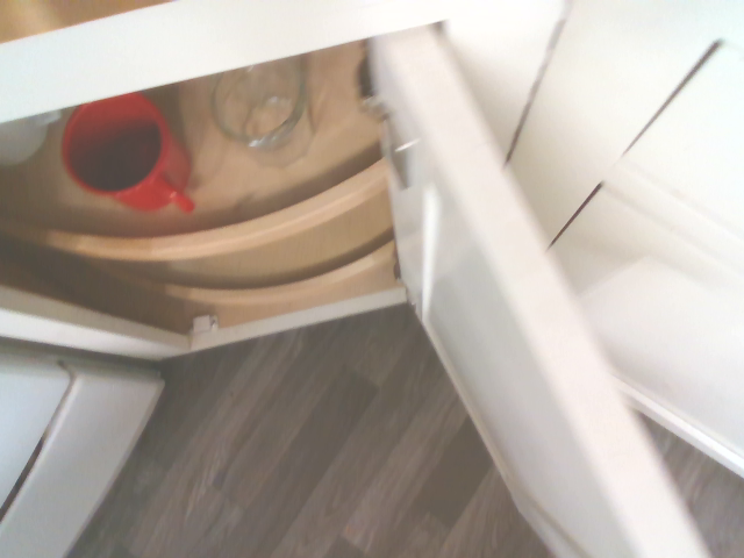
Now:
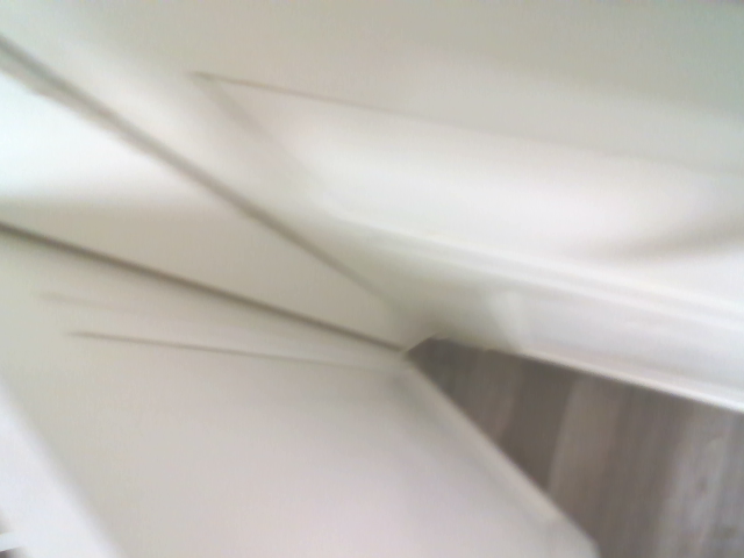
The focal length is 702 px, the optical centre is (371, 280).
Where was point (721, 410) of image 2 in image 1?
[663, 431]
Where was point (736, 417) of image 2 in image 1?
[672, 440]
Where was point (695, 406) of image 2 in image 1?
[644, 421]
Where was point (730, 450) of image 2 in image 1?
[659, 464]
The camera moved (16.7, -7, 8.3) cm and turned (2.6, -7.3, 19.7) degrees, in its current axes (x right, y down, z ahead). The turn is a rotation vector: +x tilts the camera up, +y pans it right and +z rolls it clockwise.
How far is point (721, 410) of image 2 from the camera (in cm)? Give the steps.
In image 1: (663, 431)
Lens distortion: small
With the camera's turn undone = (663, 431) rotated by (-2.6, 7.3, -19.7) degrees = (819, 344)
Parallax in x = 819 - 721 = 98 px
Pixels from centre = 819 - 371 = 448 px
Depth = (focal length * move right - pixels from centre * move ahead) / parallax = (702 * 16.7 - 448 * 8.3) / 98 = (11723.4 - 3718.4) / 98 = 8005 / 98 = 81.7 cm
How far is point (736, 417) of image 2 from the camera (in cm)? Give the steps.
In image 1: (672, 440)
Lens distortion: small
With the camera's turn undone = (672, 440) rotated by (-2.6, 7.3, -19.7) degrees = (832, 350)
Parallax in x = 832 - 736 = 96 px
Pixels from centre = 832 - 371 = 461 px
Depth = (focal length * move right - pixels from centre * move ahead) / parallax = (702 * 16.7 - 461 * 8.3) / 96 = (11723.4 - 3826.3) / 96 = 7897.1 / 96 = 82.3 cm
